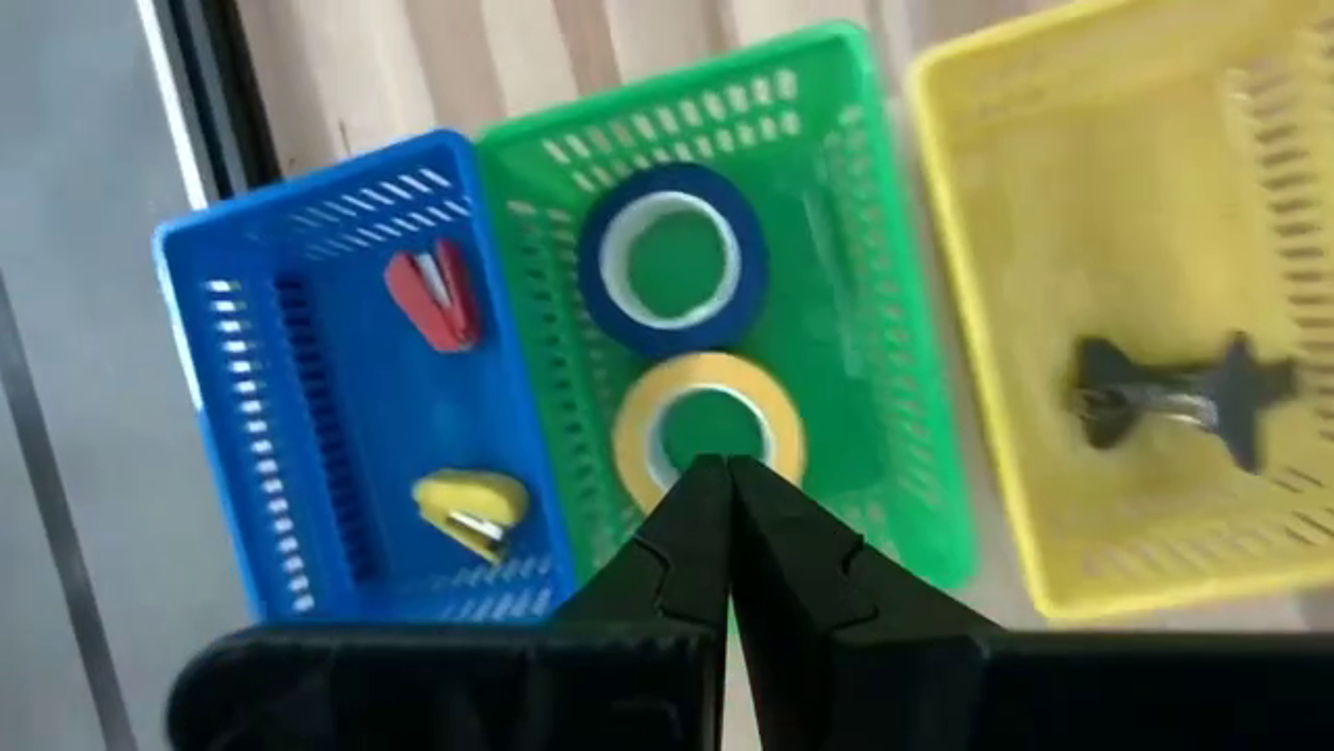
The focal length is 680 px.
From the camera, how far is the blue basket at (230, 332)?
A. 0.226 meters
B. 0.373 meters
A
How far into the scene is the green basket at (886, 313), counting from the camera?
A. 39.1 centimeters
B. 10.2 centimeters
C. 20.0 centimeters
C
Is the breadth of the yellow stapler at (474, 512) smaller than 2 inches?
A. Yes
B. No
A
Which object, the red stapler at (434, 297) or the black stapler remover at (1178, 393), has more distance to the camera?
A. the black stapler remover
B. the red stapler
B
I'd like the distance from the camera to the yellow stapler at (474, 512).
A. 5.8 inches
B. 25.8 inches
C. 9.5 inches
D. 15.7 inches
C
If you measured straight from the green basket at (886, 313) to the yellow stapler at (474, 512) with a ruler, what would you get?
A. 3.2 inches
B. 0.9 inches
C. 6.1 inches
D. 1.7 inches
C
